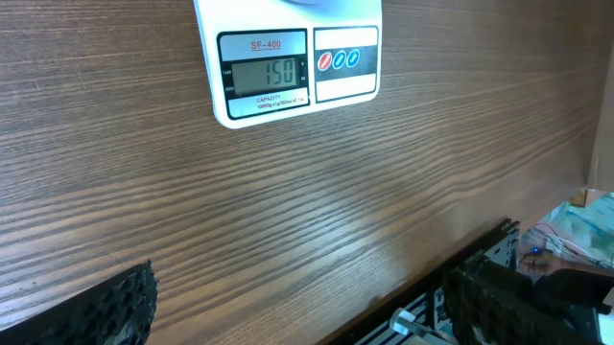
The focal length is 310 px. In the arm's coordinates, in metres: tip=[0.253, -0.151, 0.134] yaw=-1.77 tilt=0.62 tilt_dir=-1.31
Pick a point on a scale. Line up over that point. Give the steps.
Scale: at (293, 51)
Going straight down, the gripper lands at: (192, 185)
Error right in the image ≈ 0.070 m
Error up in the image ≈ 0.094 m
Image right, in the arm's axes = (cos(yaw), sin(yaw)) = (cos(-1.77), sin(-1.77)) = (-0.198, -0.980)
Image up, in the arm's axes = (-sin(yaw), cos(yaw)) = (0.980, -0.198)
Move = error right × image right + error up × image up = 0.070 × (-0.198, -0.980) + 0.094 × (0.980, -0.198) = (0.078, -0.087) m
New position = tip + move = (0.253, -0.151) + (0.078, -0.087) = (0.331, -0.238) m
Distance to move = √(0.078² + (-0.087)²) = 0.117 m
Already lined up (within 0.02 m)? 0.117 ≥ 0.02, so no
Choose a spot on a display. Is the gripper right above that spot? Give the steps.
Display: at (270, 75)
Going straight down, the gripper lands at: (192, 185)
Error right in the image ≈ 0.052 m
Error up in the image ≈ 0.076 m
Image right, in the arm's axes = (cos(yaw), sin(yaw)) = (cos(-1.77), sin(-1.77)) = (-0.198, -0.980)
Image up, in the arm's axes = (-sin(yaw), cos(yaw)) = (0.980, -0.198)
Move = error right × image right + error up × image up = 0.052 × (-0.198, -0.980) + 0.076 × (0.980, -0.198) = (0.064, -0.066) m
New position = tip + move = (0.253, -0.151) + (0.064, -0.066) = (0.317, -0.217) m
Distance to move = √(0.064² + (-0.066)²) = 0.092 m
Lined up (within 0.02 m)? 0.092 ≥ 0.02, so no
